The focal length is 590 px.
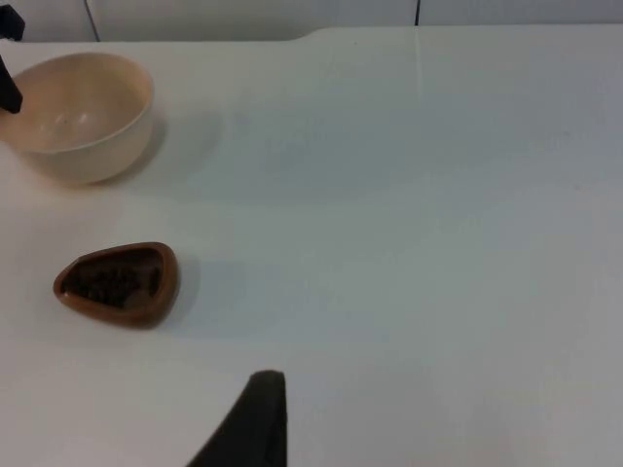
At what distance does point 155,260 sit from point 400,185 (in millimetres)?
230

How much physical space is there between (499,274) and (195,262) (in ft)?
0.821

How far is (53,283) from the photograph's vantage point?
48.9 centimetres

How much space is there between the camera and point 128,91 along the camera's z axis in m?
0.583

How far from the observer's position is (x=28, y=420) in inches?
16.30

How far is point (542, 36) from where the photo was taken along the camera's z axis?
2.295 feet

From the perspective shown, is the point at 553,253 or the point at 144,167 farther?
the point at 144,167

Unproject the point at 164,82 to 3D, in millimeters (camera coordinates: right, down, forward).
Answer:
(-163, -188, 666)

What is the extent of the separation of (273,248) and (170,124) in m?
0.206

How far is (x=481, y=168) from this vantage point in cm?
55.9

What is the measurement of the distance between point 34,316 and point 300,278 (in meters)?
0.211

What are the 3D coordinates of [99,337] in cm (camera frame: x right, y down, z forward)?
(-16.0, 6.6, 45.5)

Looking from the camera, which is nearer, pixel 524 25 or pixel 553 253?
pixel 553 253

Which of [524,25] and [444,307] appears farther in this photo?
[524,25]

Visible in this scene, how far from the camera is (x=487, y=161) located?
0.566 m

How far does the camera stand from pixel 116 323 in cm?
44.9

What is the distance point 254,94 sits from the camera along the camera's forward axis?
25.49 inches

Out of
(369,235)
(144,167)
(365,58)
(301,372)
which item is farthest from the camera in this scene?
(365,58)

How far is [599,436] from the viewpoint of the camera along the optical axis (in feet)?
1.284

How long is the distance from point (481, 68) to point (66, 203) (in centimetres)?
45.8

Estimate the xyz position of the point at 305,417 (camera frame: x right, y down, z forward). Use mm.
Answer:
(-4, 115, 407)

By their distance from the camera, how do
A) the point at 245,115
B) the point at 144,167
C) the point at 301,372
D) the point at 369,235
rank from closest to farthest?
the point at 301,372
the point at 369,235
the point at 144,167
the point at 245,115

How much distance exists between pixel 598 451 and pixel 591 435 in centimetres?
1.1
